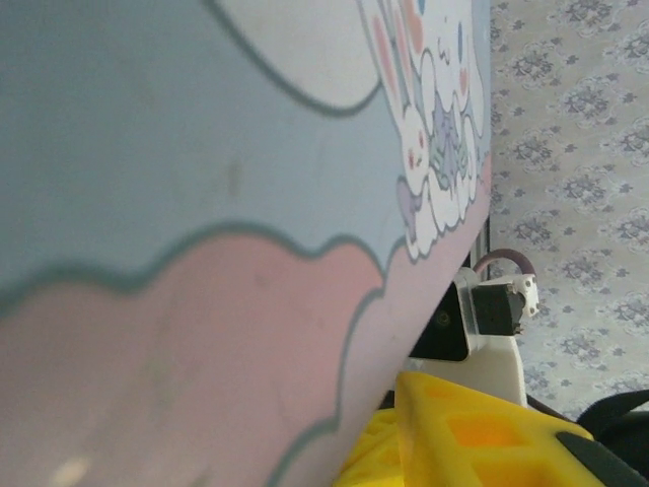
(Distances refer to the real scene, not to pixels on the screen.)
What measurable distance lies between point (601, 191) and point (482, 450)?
1.974 feet

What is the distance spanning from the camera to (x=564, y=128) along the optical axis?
543mm

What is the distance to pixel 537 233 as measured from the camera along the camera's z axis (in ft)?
1.899

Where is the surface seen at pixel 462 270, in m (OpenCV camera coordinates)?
(0.063, 0.012, 0.186)

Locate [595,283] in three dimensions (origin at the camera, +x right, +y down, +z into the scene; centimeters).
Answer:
(37.7, 5.6, 55.8)

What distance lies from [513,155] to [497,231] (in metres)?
0.114

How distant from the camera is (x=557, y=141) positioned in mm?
549

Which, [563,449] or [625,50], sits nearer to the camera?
[563,449]

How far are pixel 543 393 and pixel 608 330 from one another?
0.450 ft

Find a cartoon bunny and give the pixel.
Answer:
(435, 131)

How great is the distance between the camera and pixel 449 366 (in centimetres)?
19.9

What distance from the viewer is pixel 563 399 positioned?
1.972 ft

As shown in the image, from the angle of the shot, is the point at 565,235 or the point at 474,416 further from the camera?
the point at 565,235

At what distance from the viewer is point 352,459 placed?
14.0cm

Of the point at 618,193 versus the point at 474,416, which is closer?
the point at 474,416

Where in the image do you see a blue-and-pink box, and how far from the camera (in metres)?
(203, 203), 0.048 metres

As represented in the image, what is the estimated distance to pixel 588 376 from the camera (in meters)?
0.581

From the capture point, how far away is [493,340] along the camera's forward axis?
190 mm
